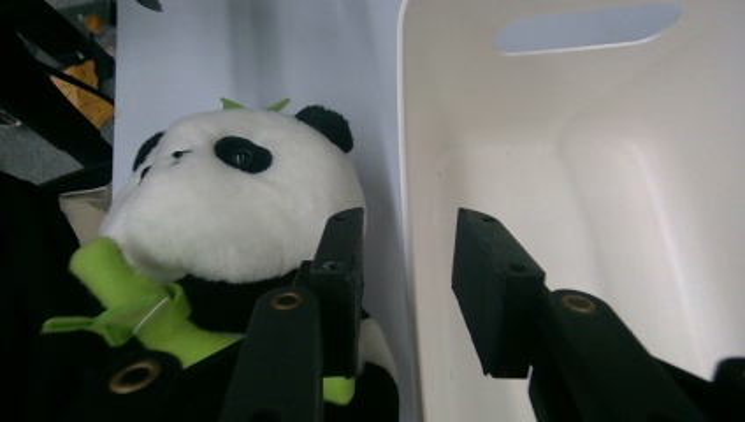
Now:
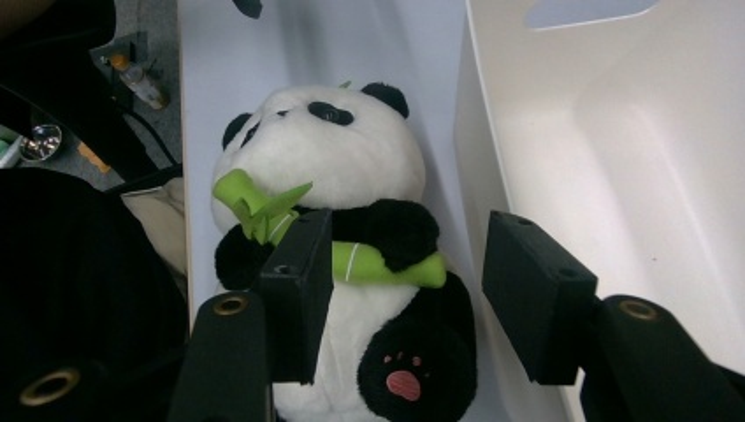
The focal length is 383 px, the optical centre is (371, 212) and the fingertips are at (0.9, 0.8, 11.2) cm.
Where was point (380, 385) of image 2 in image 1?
out of view
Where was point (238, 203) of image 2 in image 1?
[94, 287]
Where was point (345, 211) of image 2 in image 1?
[247, 286]
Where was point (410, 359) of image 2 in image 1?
out of view
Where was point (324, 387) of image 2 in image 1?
out of view
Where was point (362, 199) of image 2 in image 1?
[271, 271]
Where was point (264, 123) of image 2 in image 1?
[153, 169]
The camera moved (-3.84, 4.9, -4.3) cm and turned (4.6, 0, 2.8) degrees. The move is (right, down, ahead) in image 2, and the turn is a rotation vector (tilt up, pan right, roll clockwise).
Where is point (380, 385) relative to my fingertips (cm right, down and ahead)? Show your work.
Match in image 1: out of view, so can't triangulate
Estimated depth ≈ 15.1 cm
Right of the camera = (x − centre x) × depth / focal length = (380 − 371) × 15.1 / 383 = 0.4 cm
Down from the camera = (y − centre y) × depth / focal length = (385 − 212) × 15.1 / 383 = 6.8 cm
Offset = (right, down, depth) − fingertips = (0.4, 6.8, 15.1) − (0.9, 0.8, 11.2) = (-0.5, 6.0, 3.9) cm
Between the fingers? no
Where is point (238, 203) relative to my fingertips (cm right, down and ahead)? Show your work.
Match in image 1: (94, 287)
Lens distortion: small
Without the rotation = (94, 287) rotated by (-4.6, 0, -2.8) degrees = (93, 333)
Parallax in x = 93 − 238 = -145 px
Pixels from centre = 93 − 371 = -278 px
Depth = (focal length × move right − pixels from centre × move ahead) / parallax = (383 × (-3.84) − (-278) × (-4.3)) / (-145) = (-1470.72 − 1195.4) / (-145) = -2666.12 / (-145) = 18.4 cm
Right of the camera = (x − centre x) × depth / focal length = (238 − 371) × 18.4 / 383 = -6.4 cm
Down from the camera = (y − centre y) × depth / focal length = (203 − 212) × 18.4 / 383 = -0.4 cm
Offset = (right, down, depth) − fingertips = (-6.4, -0.4, 18.4) − (0.9, 0.8, 11.2) = (-7.3, -1.2, 7.2) cm
Between the fingers? no
